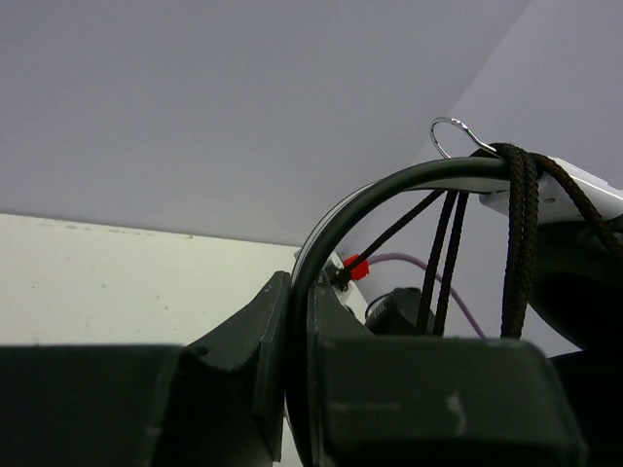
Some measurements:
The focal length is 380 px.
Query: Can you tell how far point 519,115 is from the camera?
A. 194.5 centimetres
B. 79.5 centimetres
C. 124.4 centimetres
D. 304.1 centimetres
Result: B. 79.5 centimetres
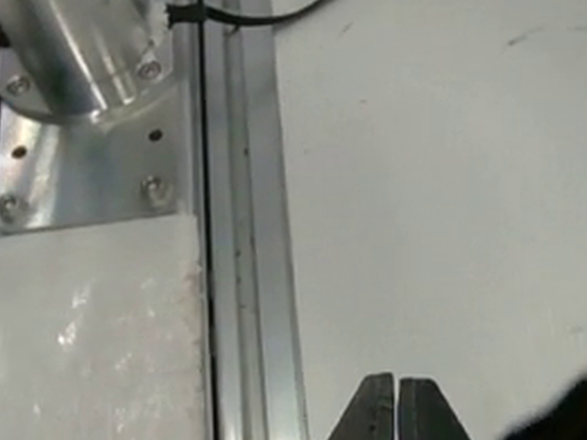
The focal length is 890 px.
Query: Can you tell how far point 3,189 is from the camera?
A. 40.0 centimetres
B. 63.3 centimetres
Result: A. 40.0 centimetres
